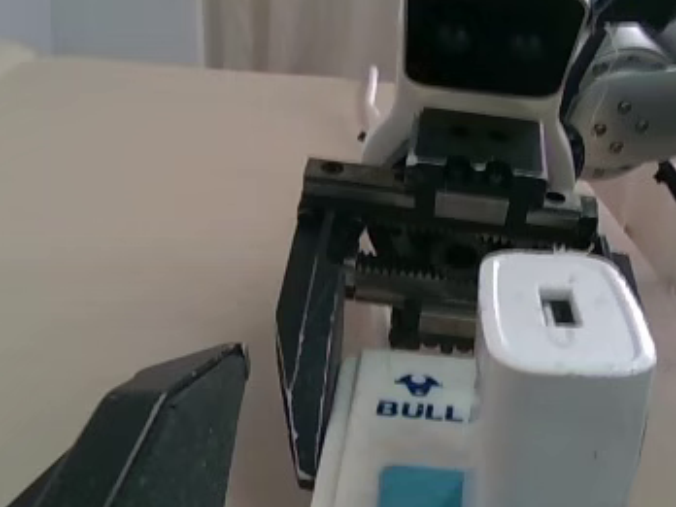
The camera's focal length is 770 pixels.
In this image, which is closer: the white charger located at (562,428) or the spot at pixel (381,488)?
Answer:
the white charger located at (562,428)
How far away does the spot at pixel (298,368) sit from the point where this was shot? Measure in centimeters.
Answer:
17.7 cm
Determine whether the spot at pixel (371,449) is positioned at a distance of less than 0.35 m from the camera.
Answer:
yep
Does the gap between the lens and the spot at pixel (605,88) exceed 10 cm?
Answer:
yep
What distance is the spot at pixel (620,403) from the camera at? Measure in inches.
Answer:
3.9 in
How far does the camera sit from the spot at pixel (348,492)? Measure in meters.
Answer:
0.143 m
